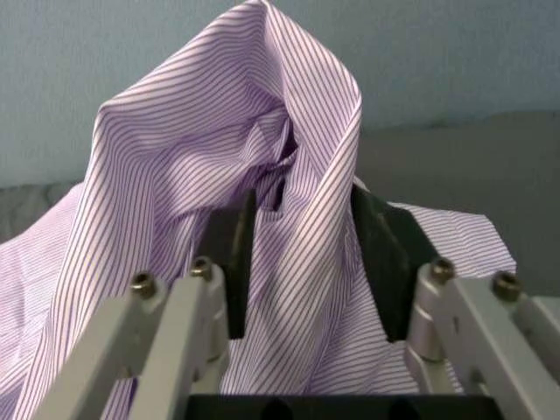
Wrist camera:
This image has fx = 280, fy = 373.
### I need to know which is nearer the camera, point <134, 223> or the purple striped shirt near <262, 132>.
point <134, 223>

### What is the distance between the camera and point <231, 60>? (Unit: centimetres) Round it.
15 cm

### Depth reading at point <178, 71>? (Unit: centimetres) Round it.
14 cm

